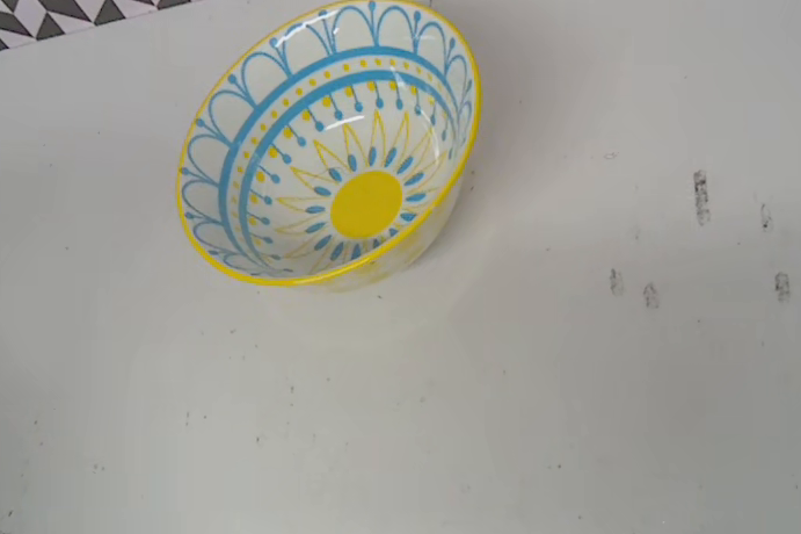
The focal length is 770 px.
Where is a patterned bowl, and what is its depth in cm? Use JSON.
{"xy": [334, 130], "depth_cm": 33.6}
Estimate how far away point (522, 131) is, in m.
0.321
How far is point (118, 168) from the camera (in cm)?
41.0
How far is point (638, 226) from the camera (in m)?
0.281
